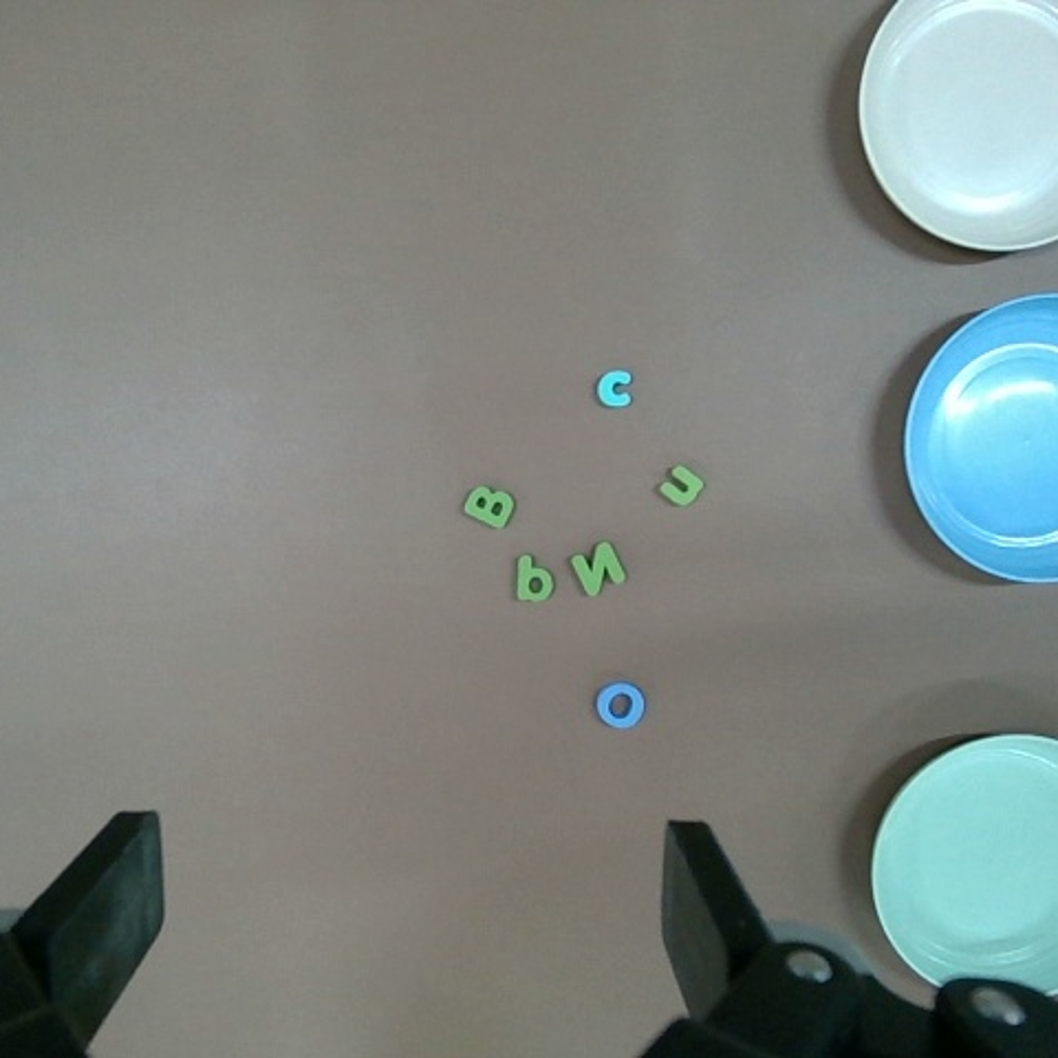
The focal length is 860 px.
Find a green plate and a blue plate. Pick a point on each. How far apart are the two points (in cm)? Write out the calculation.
Green plate: at (1012, 858), depth ≈ 62.4 cm
Blue plate: at (1037, 461), depth ≈ 60.6 cm
Gap in the image plane ≈ 29.1 cm
Depth gap = 62.4 - 60.6 = 1.8 cm
Distance = √(gap in the image plane² + depth gap²) = √(29.1² + 1.8²) = 29.2 cm
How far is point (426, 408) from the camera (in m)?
0.608
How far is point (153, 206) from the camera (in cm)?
59.8
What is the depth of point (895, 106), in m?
0.595
